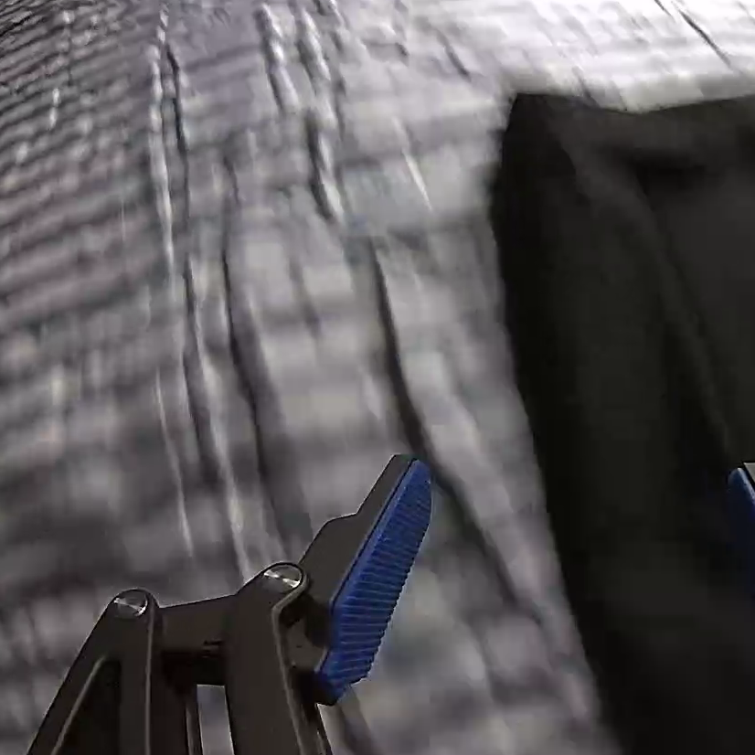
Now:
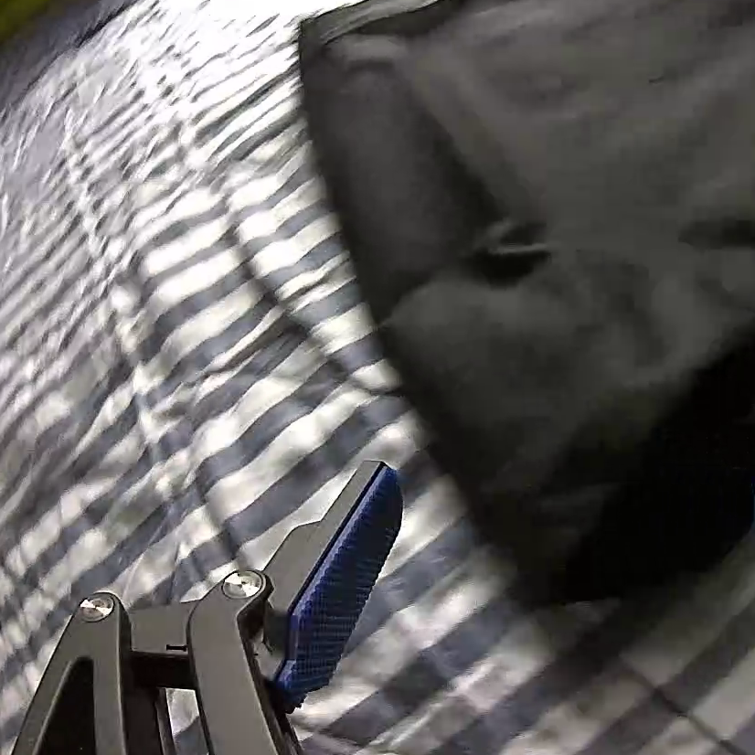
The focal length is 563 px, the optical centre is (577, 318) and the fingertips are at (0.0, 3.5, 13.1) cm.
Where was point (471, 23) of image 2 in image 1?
[722, 208]
